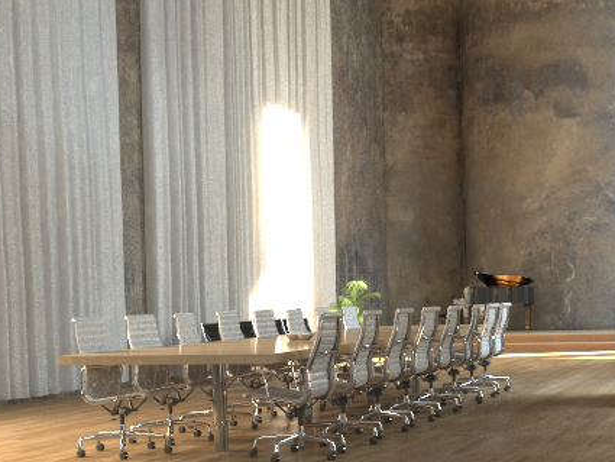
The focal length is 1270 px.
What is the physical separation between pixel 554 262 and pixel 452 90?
4.99 m

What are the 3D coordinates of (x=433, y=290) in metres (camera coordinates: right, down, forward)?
(2.87, 1.36, 29.05)

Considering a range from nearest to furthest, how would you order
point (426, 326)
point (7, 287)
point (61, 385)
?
point (426, 326)
point (7, 287)
point (61, 385)

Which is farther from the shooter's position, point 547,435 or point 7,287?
point 7,287

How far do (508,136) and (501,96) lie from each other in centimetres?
91

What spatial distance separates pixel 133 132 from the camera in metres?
17.7

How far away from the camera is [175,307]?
59.8 ft

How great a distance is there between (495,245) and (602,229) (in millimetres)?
2384

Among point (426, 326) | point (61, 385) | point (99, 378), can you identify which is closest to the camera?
point (99, 378)

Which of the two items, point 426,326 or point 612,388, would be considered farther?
point 612,388

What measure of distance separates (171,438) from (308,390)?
220 cm

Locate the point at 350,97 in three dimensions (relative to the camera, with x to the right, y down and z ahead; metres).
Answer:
(0.89, -2.70, 26.76)

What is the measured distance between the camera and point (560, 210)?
2722 centimetres

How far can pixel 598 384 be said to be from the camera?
15348mm

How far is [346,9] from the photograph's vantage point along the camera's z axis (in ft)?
87.6

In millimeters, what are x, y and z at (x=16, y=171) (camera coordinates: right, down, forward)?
(-3282, -654, 14542)

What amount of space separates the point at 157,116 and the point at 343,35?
30.4ft

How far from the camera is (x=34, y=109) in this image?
15.1 m

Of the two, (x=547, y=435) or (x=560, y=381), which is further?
(x=560, y=381)

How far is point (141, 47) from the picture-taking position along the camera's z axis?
18.0 metres

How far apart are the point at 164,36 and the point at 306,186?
5765 millimetres

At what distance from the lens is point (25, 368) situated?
568 inches

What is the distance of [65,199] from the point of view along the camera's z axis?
15.4 meters
